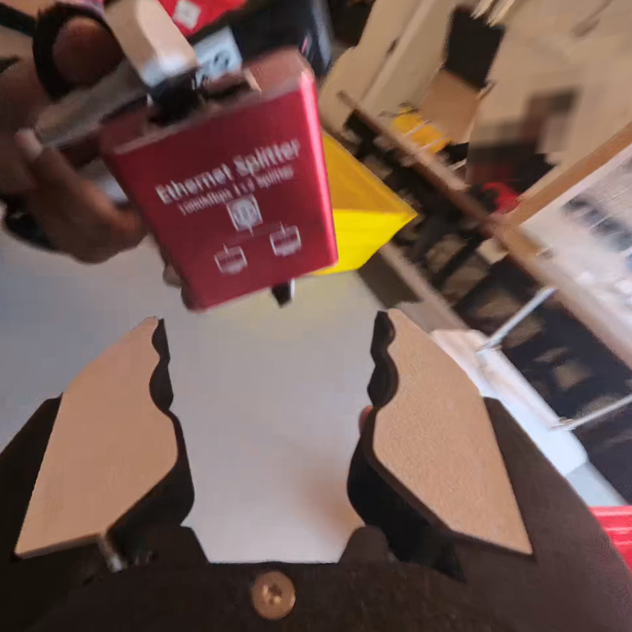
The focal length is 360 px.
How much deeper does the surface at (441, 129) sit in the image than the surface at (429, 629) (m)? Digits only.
2.05

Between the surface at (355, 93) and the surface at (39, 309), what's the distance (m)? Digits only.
5.94

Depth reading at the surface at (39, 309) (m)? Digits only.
0.22

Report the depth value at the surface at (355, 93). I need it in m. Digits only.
5.30

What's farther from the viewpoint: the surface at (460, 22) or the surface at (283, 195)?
surface at (460, 22)

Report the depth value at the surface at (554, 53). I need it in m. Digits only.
4.26

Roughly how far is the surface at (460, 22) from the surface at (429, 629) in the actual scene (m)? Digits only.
2.28

